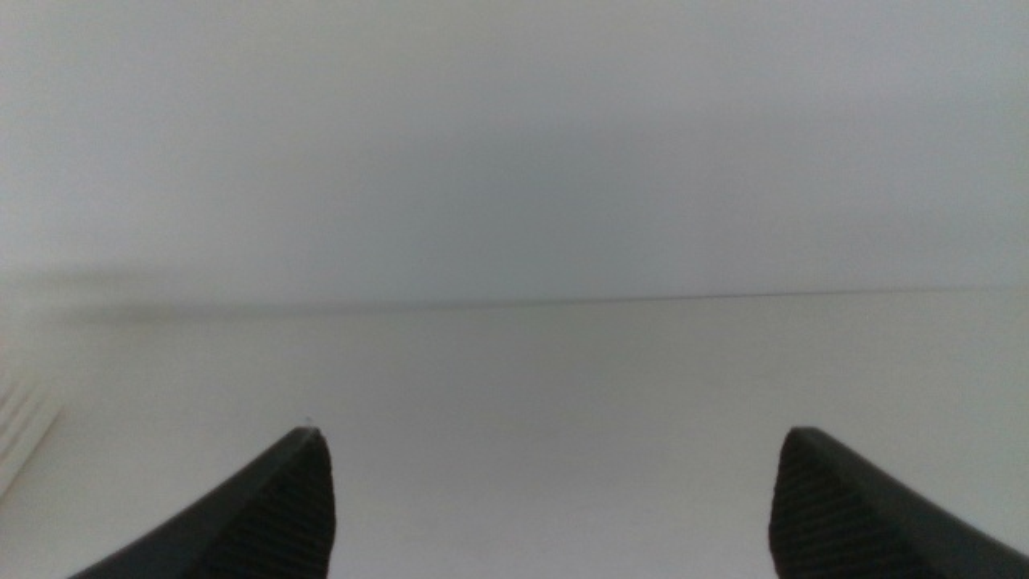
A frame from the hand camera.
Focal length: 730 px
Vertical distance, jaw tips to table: 352 mm
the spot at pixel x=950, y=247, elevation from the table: 47 mm
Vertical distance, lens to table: 454 mm
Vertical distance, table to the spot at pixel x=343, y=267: 56 mm
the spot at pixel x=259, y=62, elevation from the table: 259 mm
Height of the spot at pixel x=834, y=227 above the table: 73 mm
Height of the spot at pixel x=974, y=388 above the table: 0 mm
